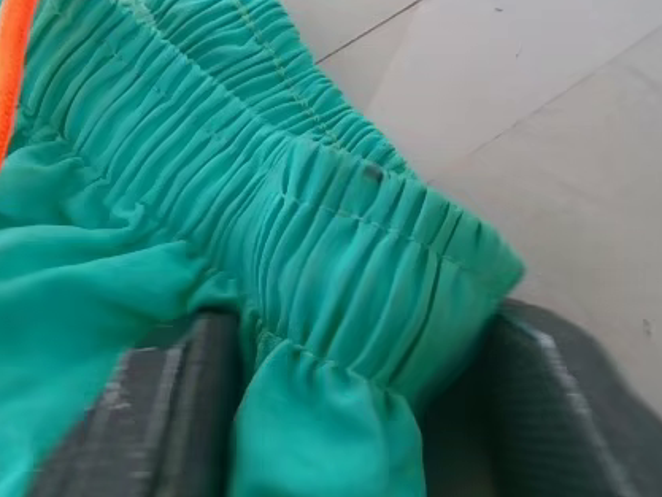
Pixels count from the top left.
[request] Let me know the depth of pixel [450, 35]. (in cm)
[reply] 13.0 centimetres.
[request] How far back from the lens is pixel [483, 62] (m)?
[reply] 0.125 metres.
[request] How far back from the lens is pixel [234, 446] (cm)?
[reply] 6.8 centimetres.
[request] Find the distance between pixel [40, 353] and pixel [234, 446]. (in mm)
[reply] 36 millimetres.
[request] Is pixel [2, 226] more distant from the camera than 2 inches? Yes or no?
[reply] Yes.
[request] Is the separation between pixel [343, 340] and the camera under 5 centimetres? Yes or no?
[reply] No.
